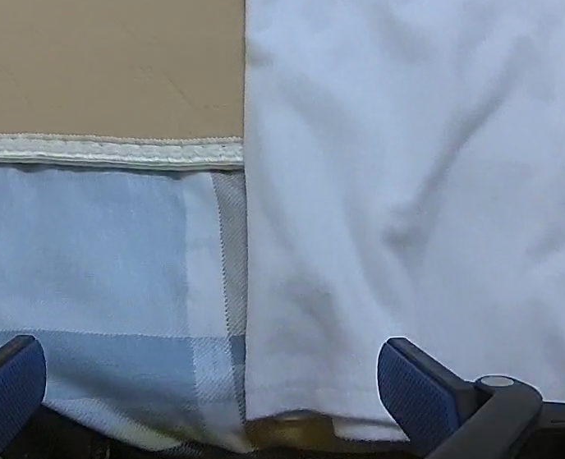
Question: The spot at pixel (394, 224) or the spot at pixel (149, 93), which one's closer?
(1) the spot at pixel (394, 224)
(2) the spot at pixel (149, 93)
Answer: (1) the spot at pixel (394, 224)

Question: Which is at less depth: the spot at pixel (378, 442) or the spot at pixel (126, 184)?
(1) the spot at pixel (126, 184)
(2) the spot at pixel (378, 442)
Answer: (2) the spot at pixel (378, 442)

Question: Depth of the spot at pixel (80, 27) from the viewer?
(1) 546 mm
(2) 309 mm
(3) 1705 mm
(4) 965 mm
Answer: (2) 309 mm

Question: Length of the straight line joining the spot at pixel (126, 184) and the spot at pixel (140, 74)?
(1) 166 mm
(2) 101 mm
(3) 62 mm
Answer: (3) 62 mm

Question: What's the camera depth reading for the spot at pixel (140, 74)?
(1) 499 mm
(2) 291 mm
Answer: (2) 291 mm

